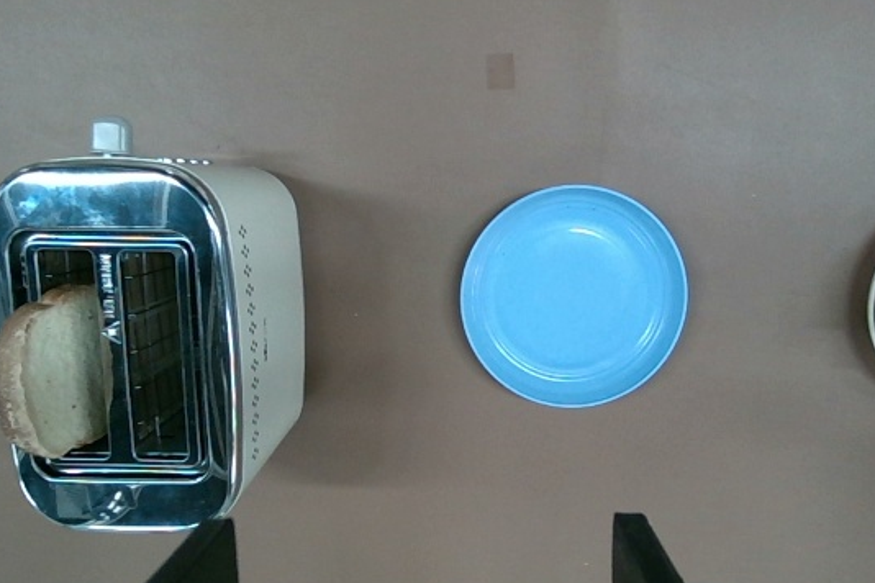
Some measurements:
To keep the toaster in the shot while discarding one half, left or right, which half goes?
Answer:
right
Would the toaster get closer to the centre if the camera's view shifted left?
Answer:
yes
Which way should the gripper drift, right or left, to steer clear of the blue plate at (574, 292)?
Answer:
left
